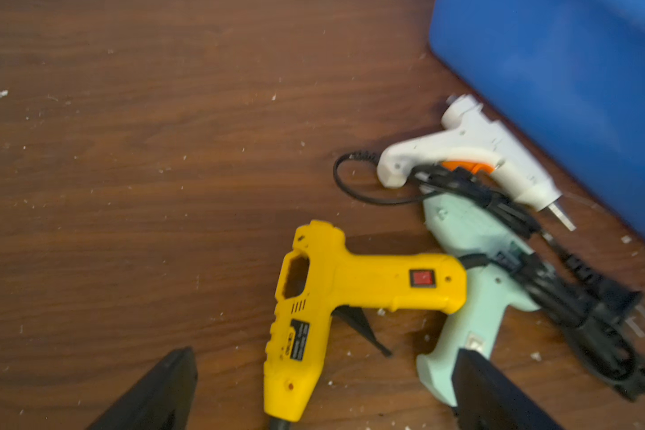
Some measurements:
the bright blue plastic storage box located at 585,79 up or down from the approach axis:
up
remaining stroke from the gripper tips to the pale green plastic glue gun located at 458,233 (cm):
10
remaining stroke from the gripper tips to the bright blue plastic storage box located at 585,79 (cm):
14
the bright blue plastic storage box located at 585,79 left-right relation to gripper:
right
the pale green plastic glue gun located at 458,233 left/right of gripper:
right
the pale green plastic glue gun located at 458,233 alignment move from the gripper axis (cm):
right: 9, down: 3
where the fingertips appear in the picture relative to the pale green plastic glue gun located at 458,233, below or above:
below
